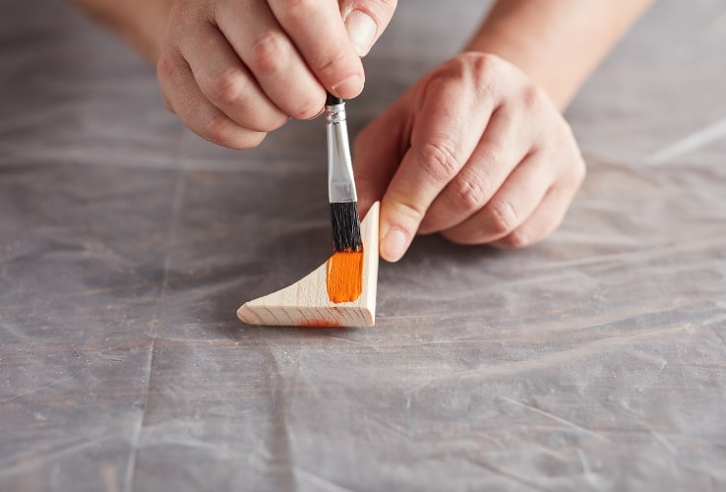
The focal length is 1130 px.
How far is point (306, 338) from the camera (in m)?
0.464
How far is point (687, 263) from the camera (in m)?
0.503
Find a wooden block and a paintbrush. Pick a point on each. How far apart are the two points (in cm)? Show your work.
Wooden block: at (317, 295), depth ≈ 45.9 cm
Paintbrush: at (341, 179), depth ≈ 46.5 cm
Difference in the image plane ≈ 4.8 cm
Depth difference = 46.5 - 45.9 = 0.6 cm
Total distance = √(difference in the image plane² + depth difference²) = √(4.8² + 0.6²) = 4.8 cm
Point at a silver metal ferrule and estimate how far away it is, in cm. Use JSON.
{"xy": [338, 156], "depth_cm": 45.9}
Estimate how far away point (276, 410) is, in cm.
43.1
